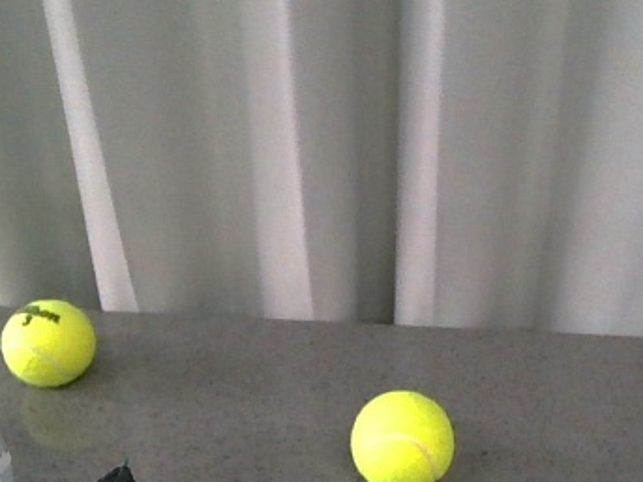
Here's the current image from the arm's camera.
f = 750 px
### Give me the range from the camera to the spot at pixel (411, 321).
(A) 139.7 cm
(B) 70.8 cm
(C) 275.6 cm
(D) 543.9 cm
B

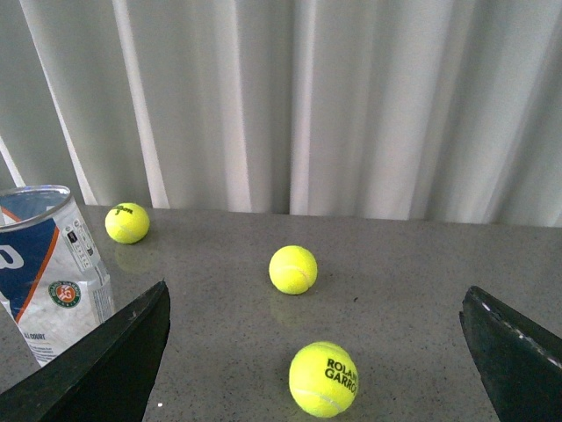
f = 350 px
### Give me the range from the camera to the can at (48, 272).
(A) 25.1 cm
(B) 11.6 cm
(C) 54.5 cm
A

